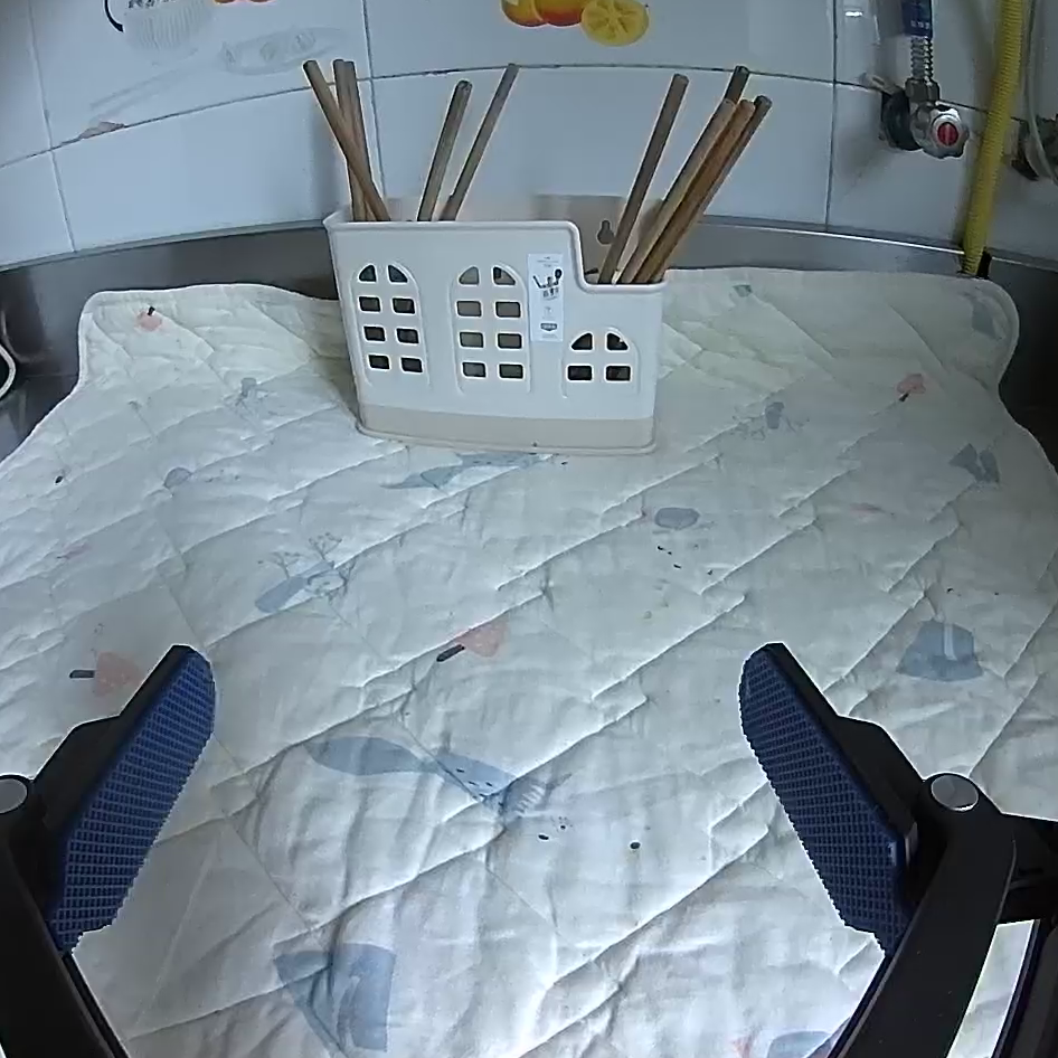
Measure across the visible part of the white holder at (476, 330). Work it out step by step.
Physical size ≈ 18.8 cm
Edges: (343, 325), (660, 325)
Size in the image = 660 - 343 = 317 px
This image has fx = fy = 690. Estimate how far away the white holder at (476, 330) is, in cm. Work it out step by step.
Depth = focal length × physical size / size in the image = 690 × 18.8 / 317 = 40.9 cm
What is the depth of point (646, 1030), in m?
0.151
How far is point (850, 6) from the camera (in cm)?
34.0
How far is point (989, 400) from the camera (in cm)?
42.3
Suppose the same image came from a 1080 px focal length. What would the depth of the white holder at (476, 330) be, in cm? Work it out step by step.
Depth = focal length × physical size / size in the image = 1080 × 18.8 / 317 = 64.1 cm
